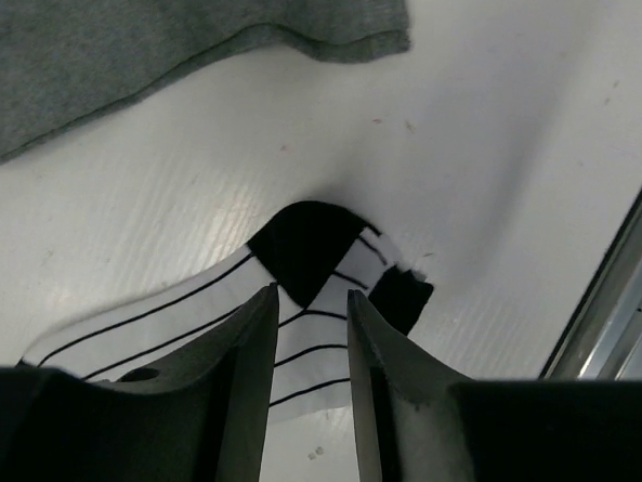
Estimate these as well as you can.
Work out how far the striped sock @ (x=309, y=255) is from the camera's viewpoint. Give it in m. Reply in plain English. The depth is 0.187 m.
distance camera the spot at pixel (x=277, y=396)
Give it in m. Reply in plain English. Depth: 0.208 m.
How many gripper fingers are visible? Two gripper fingers are visible.
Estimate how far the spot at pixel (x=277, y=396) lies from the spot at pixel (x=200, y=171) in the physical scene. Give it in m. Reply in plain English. Around 0.114 m.
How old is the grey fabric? Can't tell from the photo.
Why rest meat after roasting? Resting lets the juices settle, so less runs out when the meat is cut.
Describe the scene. A white sock with thin black stripes and a black heel and toe lies on a pale surface, with the gripper's two black fingers over it. A piece of dark grey fabric is at the top left. A metallic edge shows at the right, and a few small specks are on the surface.
